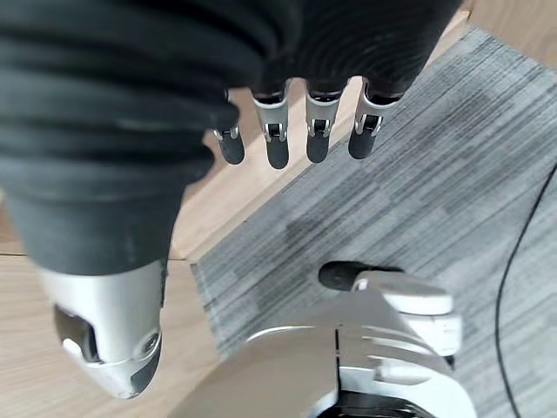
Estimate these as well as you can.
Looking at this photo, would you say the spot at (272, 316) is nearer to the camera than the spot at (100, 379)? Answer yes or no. no
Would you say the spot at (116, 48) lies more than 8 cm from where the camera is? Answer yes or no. no
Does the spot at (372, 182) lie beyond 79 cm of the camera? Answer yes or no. no
